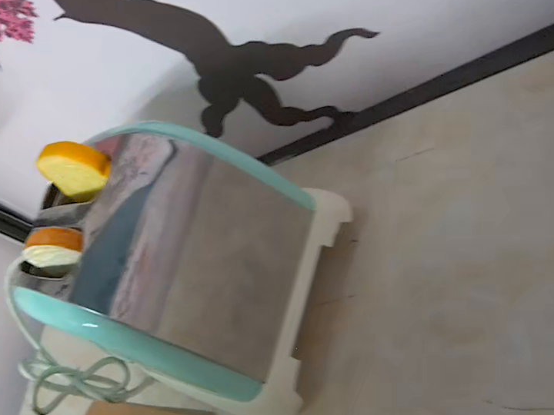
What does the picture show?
A shiny toaster with teal trim and two bread-like slices in its slots sits on a pale surface, seen at a tilt.
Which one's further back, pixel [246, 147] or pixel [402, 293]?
Pixel [246, 147] is further.
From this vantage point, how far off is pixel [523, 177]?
Around 401 mm.
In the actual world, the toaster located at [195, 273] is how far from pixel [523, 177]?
It comes to 210 mm.
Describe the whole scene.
A tilted view shows a reflective metal toaster with teal edges and a cream base on a pale beige surface. Two yellow and orange-brown bread-like pieces stick out of its slots, and a pale green cord is bundled beside it. Behind it is a light wall with a dark tree-like decoration and a bit of pink.
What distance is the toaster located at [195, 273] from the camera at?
The depth is 377 mm.
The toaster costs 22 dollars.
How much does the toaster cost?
The toaster costs 22 dollars.
